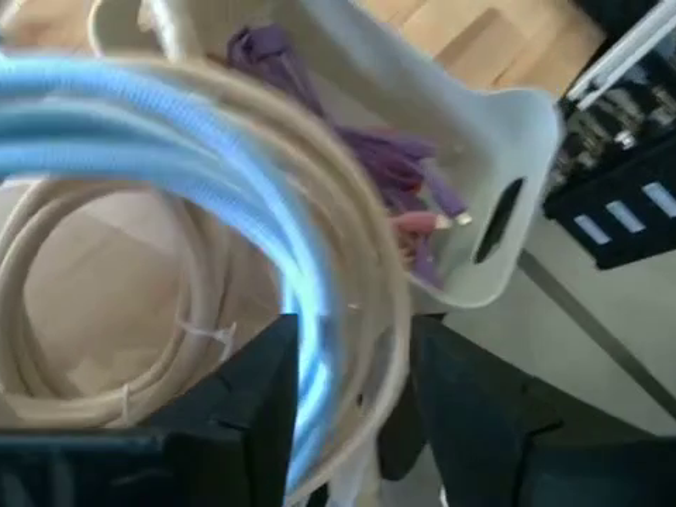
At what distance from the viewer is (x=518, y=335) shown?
143.3 cm

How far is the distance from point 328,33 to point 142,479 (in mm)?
269

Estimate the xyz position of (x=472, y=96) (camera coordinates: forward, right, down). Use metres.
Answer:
(0.255, 0.073, -0.086)

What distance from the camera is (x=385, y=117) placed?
27.8 cm

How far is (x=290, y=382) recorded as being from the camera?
3.39 inches

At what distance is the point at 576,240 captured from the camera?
62.2cm

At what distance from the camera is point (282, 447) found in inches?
3.18

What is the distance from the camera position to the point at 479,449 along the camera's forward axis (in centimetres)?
6.8

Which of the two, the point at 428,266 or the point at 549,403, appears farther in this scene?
the point at 428,266

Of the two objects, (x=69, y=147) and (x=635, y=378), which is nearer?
(x=69, y=147)

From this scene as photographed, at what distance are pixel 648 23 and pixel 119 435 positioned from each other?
1.577 ft

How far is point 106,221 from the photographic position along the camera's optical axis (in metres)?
0.222

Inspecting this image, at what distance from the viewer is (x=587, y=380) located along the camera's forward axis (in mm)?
1488

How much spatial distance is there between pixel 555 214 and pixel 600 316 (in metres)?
1.187

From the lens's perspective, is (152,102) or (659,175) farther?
(659,175)

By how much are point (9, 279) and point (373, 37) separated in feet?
0.694

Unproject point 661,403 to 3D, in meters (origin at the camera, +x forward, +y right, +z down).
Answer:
(1.576, 1.082, 0.504)
